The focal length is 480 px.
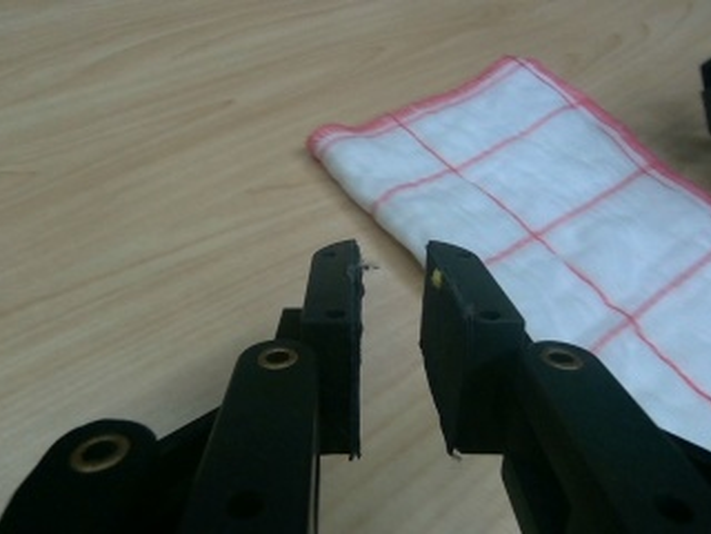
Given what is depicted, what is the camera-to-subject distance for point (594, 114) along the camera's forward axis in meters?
0.24

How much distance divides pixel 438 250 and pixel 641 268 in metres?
0.12

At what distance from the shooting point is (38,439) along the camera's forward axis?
0.13 meters

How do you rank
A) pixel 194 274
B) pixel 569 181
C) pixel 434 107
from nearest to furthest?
1. pixel 194 274
2. pixel 569 181
3. pixel 434 107

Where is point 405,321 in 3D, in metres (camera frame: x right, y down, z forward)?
(0.018, 0.019, 0.170)

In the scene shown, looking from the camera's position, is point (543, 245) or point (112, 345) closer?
point (112, 345)

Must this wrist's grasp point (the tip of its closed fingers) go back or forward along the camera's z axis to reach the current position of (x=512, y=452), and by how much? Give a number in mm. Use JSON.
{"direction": "back", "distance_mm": 37}

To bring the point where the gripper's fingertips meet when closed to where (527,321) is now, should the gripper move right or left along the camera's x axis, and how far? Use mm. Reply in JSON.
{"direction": "right", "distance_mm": 49}

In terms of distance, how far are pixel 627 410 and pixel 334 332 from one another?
0.137 ft

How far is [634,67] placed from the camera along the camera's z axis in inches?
11.52

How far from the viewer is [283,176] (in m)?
0.21

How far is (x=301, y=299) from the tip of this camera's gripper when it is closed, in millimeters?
64

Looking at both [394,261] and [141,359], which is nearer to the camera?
[141,359]

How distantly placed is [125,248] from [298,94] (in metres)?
0.12

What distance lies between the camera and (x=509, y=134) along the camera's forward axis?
0.22 metres

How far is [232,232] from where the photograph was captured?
18.5 centimetres

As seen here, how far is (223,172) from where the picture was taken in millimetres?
203

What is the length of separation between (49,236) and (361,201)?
0.12 metres

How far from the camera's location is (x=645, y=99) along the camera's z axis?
0.27m

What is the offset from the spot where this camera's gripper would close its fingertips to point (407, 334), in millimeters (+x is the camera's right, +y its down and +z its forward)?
(10, 17, 55)

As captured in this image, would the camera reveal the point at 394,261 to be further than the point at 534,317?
Yes

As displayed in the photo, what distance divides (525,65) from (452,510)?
21.9 centimetres

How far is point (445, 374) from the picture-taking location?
8.6 cm

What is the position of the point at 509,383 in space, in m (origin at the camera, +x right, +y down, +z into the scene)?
(0.024, 0.018, 0.077)

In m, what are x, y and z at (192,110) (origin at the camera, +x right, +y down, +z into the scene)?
(-0.077, -0.074, 0.225)

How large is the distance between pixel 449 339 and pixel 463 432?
0.01m

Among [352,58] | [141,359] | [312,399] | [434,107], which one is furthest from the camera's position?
[352,58]
